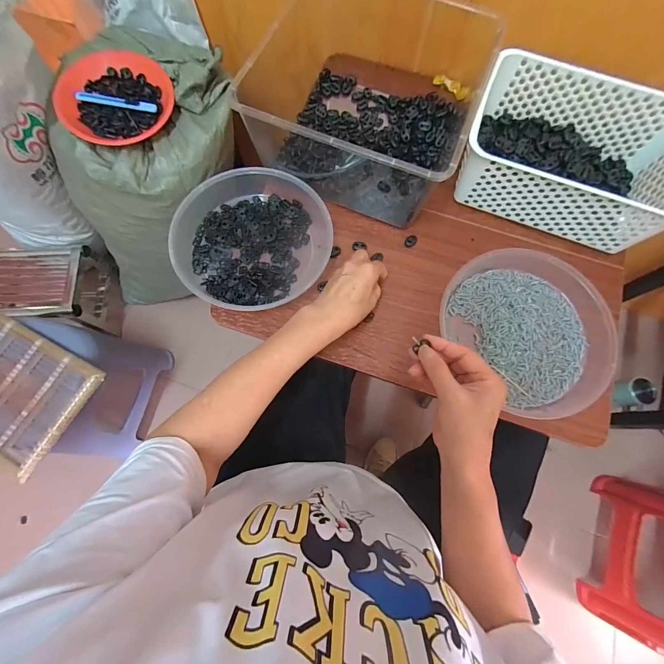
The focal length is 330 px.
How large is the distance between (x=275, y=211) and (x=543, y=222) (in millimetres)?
414

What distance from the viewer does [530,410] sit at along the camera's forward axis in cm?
44.7

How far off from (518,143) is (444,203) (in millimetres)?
147

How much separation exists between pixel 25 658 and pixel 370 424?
907 mm

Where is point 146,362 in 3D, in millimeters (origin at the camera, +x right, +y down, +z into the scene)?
(-486, 80, 863)

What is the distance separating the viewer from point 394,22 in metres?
0.590

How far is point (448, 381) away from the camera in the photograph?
0.314 m

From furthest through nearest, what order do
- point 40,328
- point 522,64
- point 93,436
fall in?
point 93,436
point 40,328
point 522,64

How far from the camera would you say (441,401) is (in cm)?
31.5

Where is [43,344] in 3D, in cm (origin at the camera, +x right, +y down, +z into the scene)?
(-59.0, 2.5, 67.4)

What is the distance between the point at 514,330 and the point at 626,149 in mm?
369

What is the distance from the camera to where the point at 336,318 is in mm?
392

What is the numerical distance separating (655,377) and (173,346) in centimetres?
149.0

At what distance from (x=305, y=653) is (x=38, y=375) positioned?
799 millimetres

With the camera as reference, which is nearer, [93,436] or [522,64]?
[522,64]

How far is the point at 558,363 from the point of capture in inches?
18.35

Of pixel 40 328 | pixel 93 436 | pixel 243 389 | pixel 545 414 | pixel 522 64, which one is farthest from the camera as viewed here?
pixel 93 436

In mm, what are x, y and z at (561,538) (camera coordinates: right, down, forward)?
(642, 577, 923)

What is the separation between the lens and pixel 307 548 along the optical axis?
0.808 feet

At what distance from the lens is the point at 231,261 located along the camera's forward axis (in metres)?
0.500

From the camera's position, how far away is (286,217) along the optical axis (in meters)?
0.518

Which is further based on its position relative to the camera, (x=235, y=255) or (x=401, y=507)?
(x=235, y=255)

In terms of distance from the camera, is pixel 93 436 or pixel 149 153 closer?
pixel 149 153
